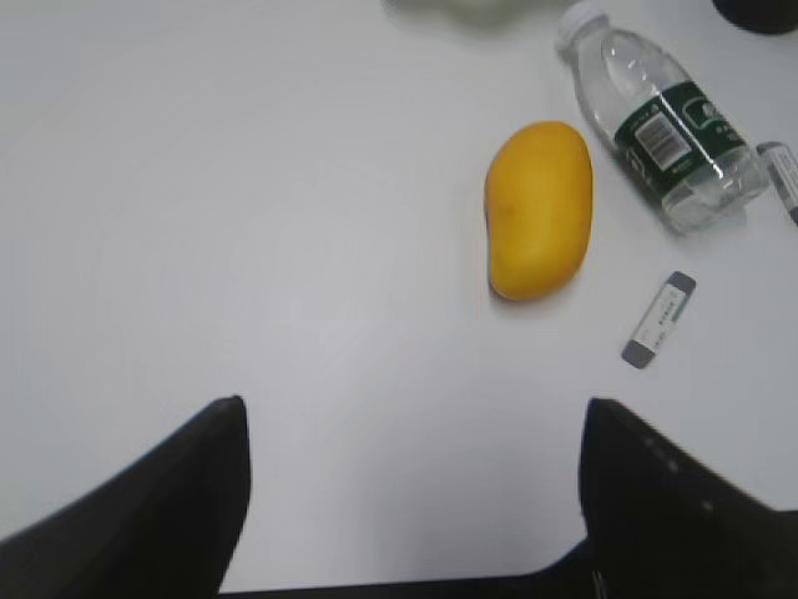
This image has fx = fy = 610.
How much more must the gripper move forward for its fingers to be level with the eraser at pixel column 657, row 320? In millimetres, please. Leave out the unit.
240
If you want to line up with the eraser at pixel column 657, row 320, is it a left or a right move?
right
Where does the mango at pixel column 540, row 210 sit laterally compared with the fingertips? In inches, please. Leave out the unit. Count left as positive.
-3.0
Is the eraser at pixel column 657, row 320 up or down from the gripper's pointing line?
down
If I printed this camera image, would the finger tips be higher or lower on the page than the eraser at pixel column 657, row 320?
lower
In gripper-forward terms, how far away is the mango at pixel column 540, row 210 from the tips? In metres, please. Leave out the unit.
0.244
